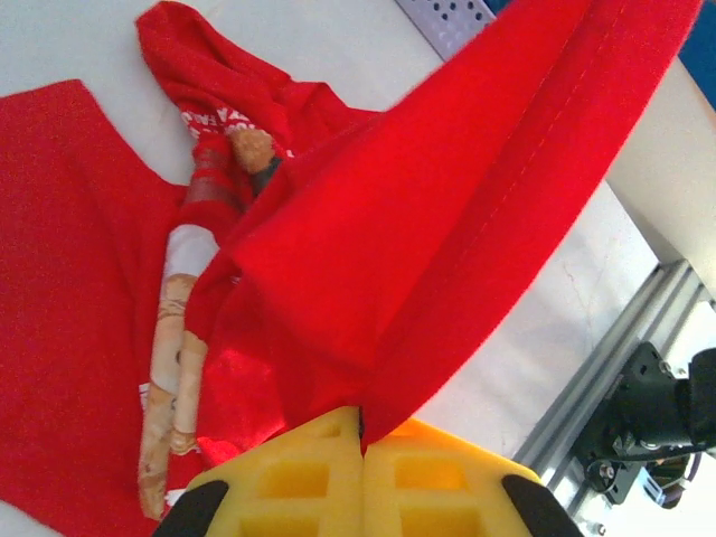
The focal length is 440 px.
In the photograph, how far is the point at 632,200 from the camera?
669 mm

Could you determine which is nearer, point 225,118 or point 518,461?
point 225,118

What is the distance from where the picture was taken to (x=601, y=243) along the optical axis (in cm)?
56.0

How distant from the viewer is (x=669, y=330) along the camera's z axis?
1.870 ft

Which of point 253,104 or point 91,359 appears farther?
point 253,104

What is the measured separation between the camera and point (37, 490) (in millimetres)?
224

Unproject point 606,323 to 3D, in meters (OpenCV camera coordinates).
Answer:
(0.291, 0.066, 0.511)

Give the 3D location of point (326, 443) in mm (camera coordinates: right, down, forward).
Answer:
(-6, 30, 75)

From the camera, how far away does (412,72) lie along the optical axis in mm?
497

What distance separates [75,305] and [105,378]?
4.8cm

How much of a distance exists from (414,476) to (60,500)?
243mm

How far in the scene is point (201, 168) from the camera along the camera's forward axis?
0.299 metres

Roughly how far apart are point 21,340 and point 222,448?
0.460 feet

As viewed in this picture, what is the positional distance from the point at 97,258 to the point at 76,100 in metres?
0.120

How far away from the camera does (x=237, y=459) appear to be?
7.0cm

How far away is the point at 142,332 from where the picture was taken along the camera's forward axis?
265mm

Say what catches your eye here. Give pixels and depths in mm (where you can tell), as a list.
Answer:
- table (337, 34): 460 mm
- inside-out t-shirt (448, 201)

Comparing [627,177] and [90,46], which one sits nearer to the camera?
[90,46]
